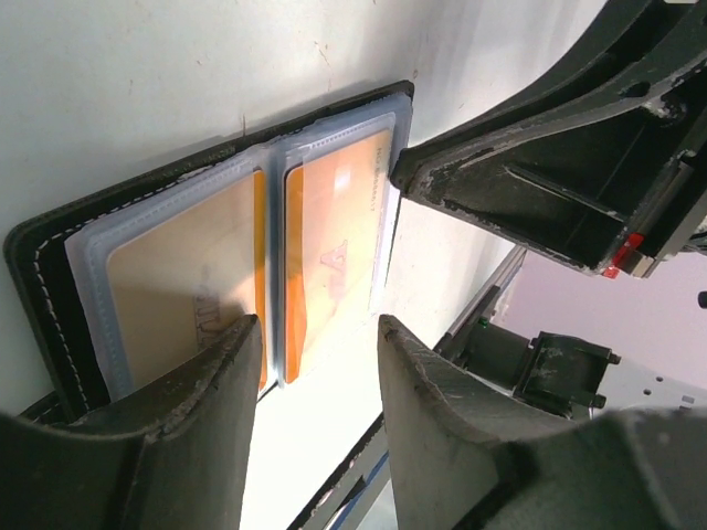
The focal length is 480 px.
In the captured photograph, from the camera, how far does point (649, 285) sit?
0.73 m

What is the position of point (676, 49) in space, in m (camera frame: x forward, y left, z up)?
(0.168, -0.109, 0.073)

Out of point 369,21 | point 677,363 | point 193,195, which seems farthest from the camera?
point 677,363

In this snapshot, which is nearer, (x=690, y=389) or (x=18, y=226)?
(x=18, y=226)

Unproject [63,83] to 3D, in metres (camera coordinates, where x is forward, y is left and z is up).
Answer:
(0.080, 0.051, 0.032)

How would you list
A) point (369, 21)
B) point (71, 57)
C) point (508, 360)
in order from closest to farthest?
point (71, 57), point (369, 21), point (508, 360)

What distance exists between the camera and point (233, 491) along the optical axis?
98 millimetres

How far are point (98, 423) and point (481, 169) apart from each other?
5.73 inches

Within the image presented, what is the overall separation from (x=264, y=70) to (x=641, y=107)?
132 mm

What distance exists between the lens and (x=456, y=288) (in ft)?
1.44

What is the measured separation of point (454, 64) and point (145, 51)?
17.9 centimetres

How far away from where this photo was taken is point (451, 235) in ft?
1.16

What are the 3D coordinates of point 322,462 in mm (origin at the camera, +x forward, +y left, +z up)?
(285, 19, -119)

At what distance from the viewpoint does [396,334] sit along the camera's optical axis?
0.402ft

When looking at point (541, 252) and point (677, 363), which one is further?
point (677, 363)

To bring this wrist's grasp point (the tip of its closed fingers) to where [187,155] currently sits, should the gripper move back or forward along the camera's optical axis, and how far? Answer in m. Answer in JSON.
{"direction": "back", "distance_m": 0.039}

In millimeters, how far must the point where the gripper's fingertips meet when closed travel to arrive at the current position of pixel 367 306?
77

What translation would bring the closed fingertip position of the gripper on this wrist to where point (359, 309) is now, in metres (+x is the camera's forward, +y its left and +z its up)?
(0.068, -0.014, -0.002)

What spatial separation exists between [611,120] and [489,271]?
40.2cm

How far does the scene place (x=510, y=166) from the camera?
17.4 centimetres

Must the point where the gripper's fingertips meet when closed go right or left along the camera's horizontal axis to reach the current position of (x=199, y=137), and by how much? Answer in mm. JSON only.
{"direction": "left", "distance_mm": 25}

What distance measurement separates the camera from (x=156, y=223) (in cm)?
9.9

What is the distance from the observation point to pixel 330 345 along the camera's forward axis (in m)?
0.20

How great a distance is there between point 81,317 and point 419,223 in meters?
0.21

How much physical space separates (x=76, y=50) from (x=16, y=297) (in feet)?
0.15

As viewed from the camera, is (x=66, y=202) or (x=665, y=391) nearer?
(x=66, y=202)

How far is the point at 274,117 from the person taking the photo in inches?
5.24
